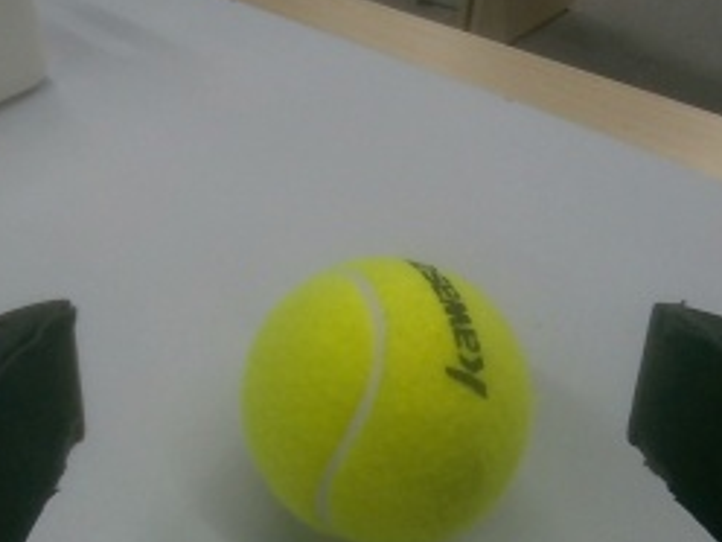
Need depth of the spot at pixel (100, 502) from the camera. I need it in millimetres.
Depth: 165 millimetres.
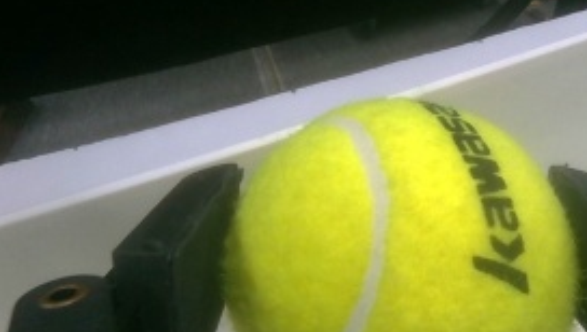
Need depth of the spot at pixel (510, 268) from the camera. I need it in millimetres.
Depth: 70 millimetres.
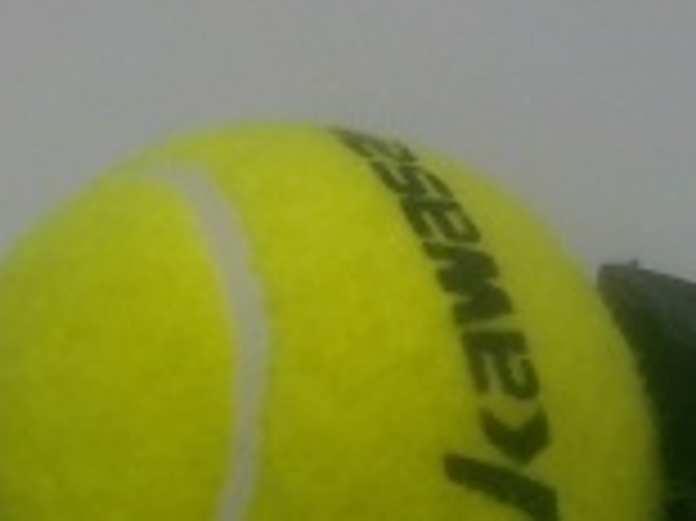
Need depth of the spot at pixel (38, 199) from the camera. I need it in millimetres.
Depth: 188 millimetres.
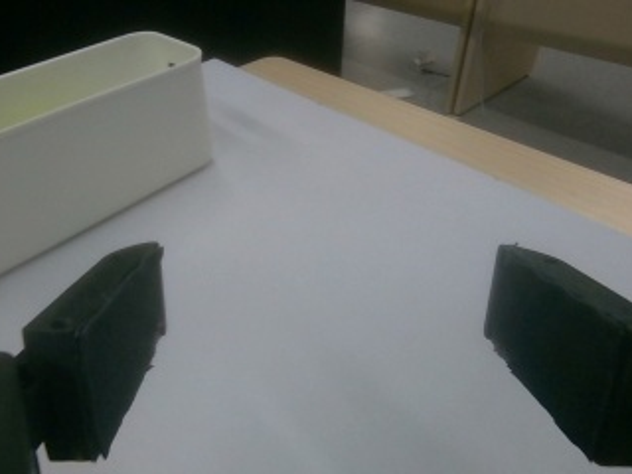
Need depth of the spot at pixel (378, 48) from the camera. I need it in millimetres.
Depth: 2377 millimetres.
